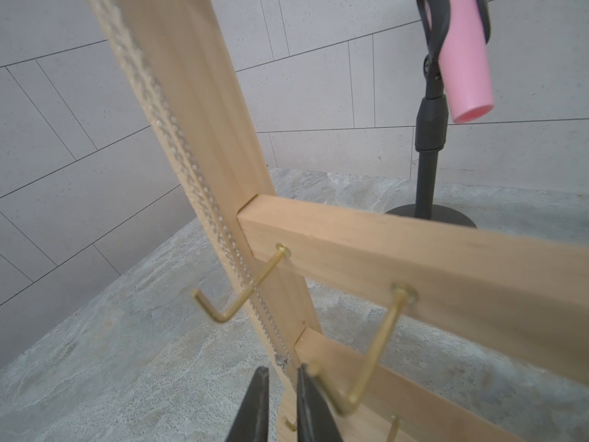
### Would the black stand at (431, 122) get closer to the centre if the camera's view shifted left?
No

### Which side edge of the image is the black stand at (431, 122) not close to, right or left?
Left

### Right or left: which direction should I push the wooden stand at (573, 297) to widen its gap from the photo's centre line?
Right

